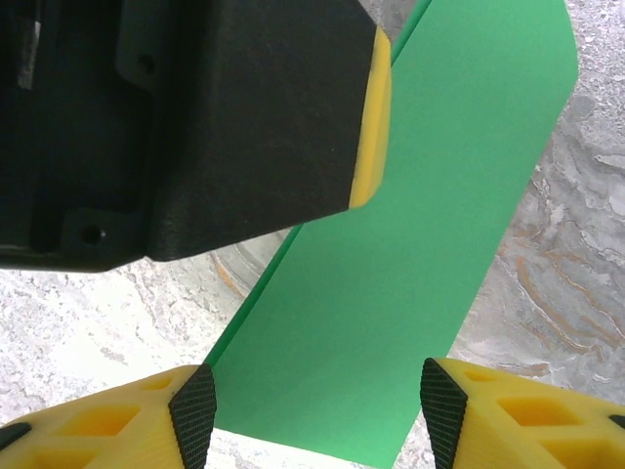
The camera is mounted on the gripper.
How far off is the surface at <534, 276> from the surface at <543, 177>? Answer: approximately 45 mm
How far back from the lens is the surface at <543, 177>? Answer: approximately 173 mm
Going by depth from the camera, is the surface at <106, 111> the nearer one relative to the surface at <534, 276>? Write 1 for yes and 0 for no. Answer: 1
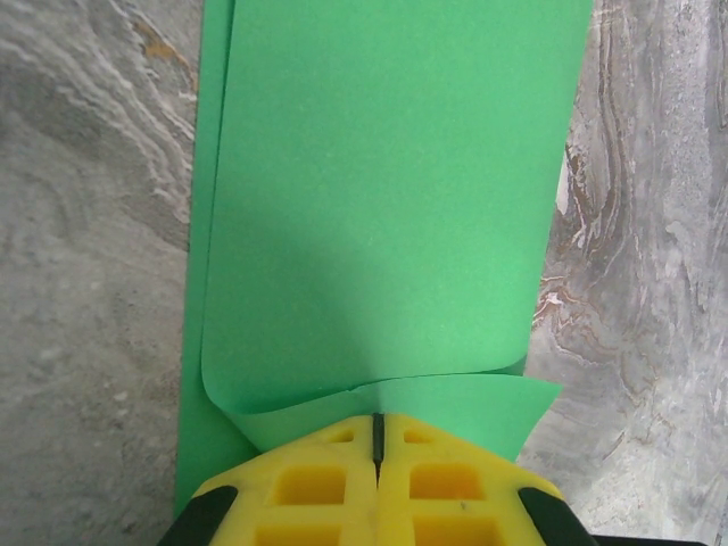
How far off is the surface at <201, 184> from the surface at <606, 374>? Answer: approximately 180 mm
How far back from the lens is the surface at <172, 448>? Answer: approximately 67 mm
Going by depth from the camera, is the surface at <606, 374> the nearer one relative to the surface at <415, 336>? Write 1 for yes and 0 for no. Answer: 0
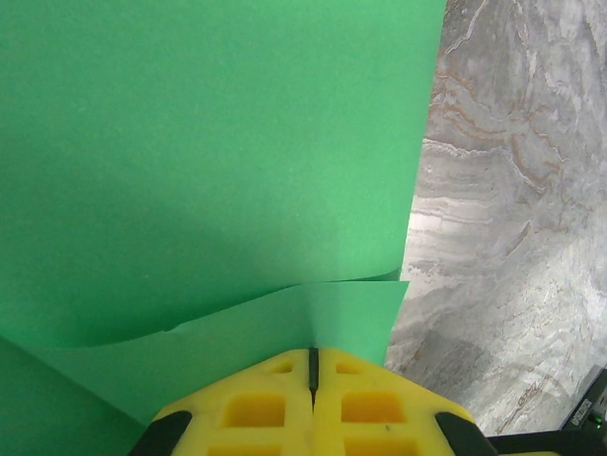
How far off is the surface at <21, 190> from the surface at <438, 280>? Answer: approximately 117 mm
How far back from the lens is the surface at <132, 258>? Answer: approximately 61 mm
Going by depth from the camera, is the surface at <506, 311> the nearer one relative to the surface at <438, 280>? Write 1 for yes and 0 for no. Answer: 0
